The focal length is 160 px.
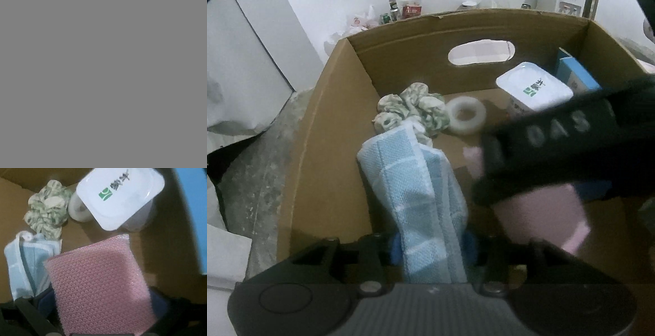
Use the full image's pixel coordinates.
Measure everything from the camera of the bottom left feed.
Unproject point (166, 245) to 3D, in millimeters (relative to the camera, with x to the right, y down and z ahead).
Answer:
(70, -8, 173)

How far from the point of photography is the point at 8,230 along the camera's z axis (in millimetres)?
210

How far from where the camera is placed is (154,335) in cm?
5.9

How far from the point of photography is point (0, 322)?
61 millimetres

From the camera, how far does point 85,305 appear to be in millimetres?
119

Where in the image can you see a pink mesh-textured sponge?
[97,283]

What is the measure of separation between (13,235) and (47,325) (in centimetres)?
19.2

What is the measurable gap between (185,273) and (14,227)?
0.773 feet

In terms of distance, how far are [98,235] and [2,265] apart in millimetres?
136

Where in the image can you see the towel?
(22, 260)

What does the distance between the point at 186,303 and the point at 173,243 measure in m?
0.098

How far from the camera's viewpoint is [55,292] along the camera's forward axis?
0.124m

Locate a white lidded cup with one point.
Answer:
[119,190]

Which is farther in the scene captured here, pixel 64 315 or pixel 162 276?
pixel 162 276

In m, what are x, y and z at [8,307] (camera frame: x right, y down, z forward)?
(-0.054, 0.031, 0.079)

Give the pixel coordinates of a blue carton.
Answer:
(198, 203)

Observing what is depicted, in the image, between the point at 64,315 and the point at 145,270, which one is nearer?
the point at 64,315

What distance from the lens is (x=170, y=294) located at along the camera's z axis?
16.2 cm

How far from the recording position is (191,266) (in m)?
0.153

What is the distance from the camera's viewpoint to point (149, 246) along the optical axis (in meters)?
0.185
